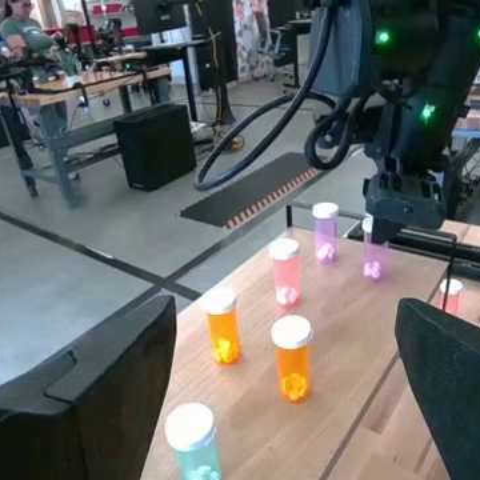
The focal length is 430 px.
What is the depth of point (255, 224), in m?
2.818
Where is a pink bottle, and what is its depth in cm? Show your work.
Position in the image: (284, 248)
Endpoints: (284, 239), (286, 307)
Size in the image = √((286 - 284)² + (307 - 239)²) = 68 px
Actual size ≈ 6.7 cm
Distance = focal length × actual size / size in the image = 430 × 6.7 / 68 = 42.4 cm
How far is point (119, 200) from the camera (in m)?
3.376
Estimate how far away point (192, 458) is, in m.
0.233
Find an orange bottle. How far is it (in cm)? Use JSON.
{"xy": [219, 300], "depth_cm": 33.1}
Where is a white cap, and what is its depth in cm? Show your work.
Position in the image: (190, 424)
Endpoints: (166, 427), (215, 427)
Size in the image = 215 - 166 = 49 px
Actual size ≈ 2.8 cm
Distance = focal length × actual size / size in the image = 430 × 2.8 / 49 = 24.6 cm
